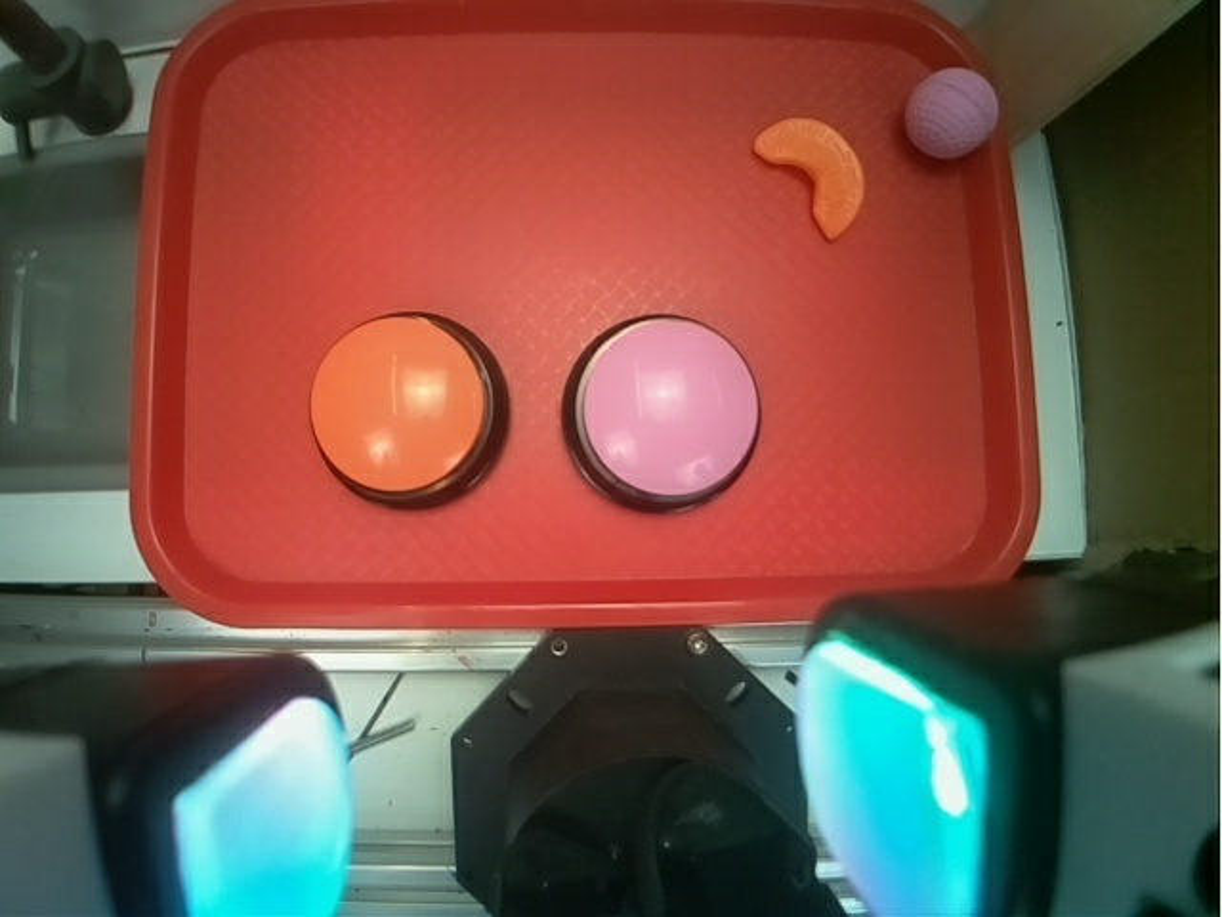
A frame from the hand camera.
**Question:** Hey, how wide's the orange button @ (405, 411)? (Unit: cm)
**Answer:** Looks like 8.1 cm.

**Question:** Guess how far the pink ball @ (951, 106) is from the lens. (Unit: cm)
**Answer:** The pink ball @ (951, 106) sits about 27.0 cm away.

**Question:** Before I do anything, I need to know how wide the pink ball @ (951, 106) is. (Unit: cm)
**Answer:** I'd say 4.1 cm.

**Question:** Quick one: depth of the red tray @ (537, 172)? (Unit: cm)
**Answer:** 29.3 cm.

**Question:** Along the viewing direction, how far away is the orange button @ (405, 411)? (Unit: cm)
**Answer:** About 26.0 cm.

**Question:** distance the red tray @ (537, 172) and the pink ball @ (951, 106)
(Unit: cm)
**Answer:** About 19.2 cm, straight-line.

